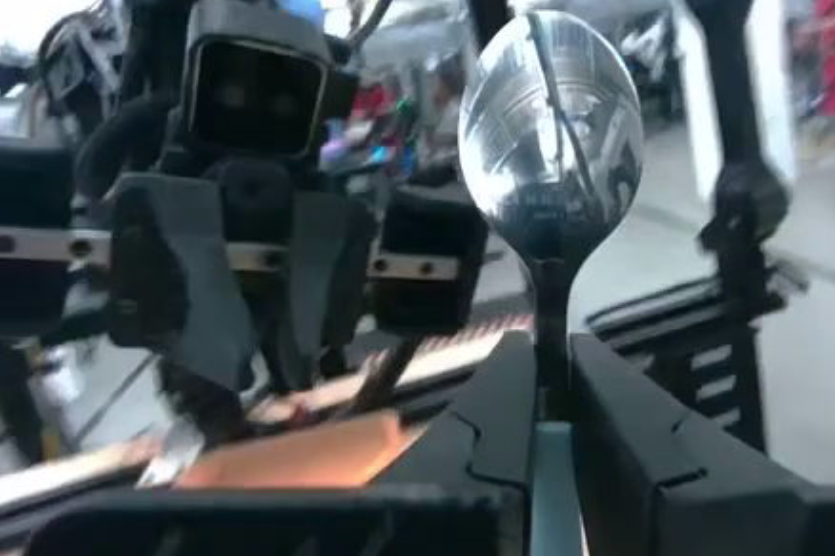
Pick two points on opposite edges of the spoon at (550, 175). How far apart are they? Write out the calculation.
Real size ≈ 6.7 cm
Edges: (550, 12), (550, 417)
Size in pixels = 417 - 12 = 405 px
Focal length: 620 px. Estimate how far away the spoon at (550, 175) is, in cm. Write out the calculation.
Distance from the camera = focal length × real size / size in pixels = 620 × 6.7 / 405 = 10.3 cm
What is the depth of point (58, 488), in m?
0.640
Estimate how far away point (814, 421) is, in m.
1.907
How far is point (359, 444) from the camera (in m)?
0.530
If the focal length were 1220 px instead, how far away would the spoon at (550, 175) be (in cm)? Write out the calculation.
Distance from the camera = focal length × real size / size in pixels = 1220 × 6.7 / 405 = 20.2 cm
